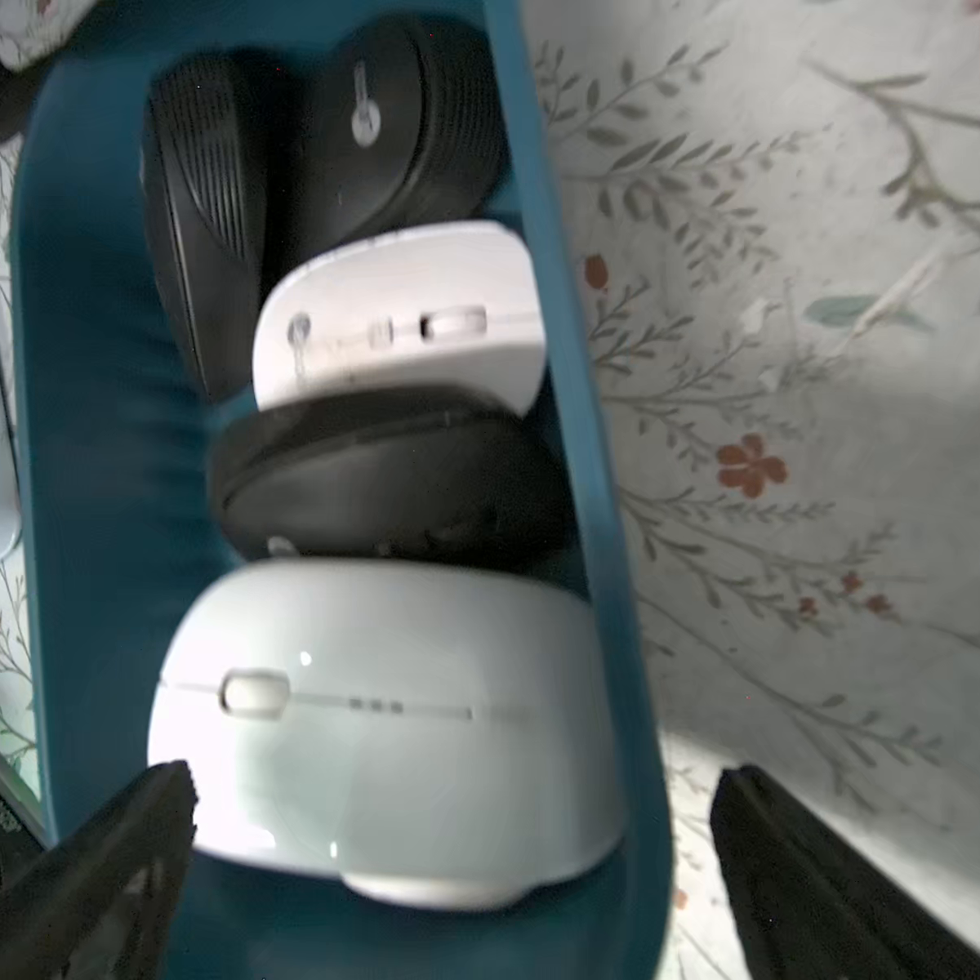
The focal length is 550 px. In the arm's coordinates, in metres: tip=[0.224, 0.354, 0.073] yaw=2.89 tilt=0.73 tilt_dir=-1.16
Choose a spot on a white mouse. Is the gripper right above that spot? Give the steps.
White mouse: pixel (381, 709)
Spot straight below the gripper: (571, 699)
Error right in the picture ≈ -0.025 m
Error up in the picture ≈ 0.008 m
Picture right, in the arm's axes = (cos(yaw), sin(yaw)) = (cos(2.89), sin(2.89)) = (-0.969, 0.249)
Picture up, in the arm's axes = (-sin(yaw), cos(yaw)) = (-0.249, -0.969)
Move = error right · picture right + error up · picture up = -0.025 · (-0.969, 0.249) + 0.008 · (-0.249, -0.969) = (0.022, -0.014) m
New position = tip + move = (0.224, 0.354) + (0.022, -0.014) = (0.246, 0.340) m
Length of the move = √(0.022² + (-0.014)²) = 0.026 m
Lined up (within 0.02 m)? 0.026 ≥ 0.02, so no
